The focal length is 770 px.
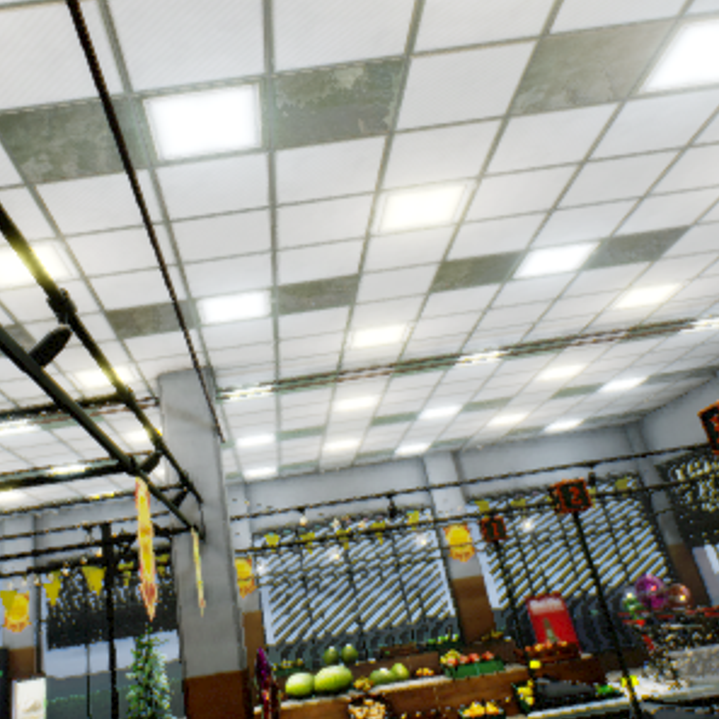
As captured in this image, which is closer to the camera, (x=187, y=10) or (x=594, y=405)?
(x=187, y=10)

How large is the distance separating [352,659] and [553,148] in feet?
46.2

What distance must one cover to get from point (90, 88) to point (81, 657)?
47795 mm

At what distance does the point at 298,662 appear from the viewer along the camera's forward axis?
17951 millimetres

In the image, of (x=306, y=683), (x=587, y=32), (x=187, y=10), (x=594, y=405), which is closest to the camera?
(x=187, y=10)

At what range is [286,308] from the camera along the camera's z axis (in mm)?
8690

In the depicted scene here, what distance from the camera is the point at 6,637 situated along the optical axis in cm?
1798

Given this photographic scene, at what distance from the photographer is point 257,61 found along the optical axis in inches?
176

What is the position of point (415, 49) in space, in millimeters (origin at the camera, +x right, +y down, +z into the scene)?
(352, -1955, 4694)

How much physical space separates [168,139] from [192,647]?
6.29m

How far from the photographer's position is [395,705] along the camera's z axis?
11573mm

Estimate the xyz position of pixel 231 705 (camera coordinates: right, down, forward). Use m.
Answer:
(-1.47, 3.62, 9.15)

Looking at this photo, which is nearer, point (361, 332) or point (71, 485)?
point (361, 332)

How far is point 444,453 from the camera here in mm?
20163

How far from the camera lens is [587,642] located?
779 inches

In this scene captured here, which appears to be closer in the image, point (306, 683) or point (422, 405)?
point (306, 683)

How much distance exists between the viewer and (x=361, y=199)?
21.4 ft

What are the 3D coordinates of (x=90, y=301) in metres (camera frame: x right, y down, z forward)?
(-2.67, -0.58, 7.43)

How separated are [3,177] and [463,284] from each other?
541 cm

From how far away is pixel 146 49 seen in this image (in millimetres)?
4127

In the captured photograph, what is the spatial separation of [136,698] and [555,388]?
35.5 feet

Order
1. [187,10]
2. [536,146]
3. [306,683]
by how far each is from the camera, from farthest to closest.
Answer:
[306,683], [536,146], [187,10]

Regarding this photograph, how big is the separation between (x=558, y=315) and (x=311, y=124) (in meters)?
6.47
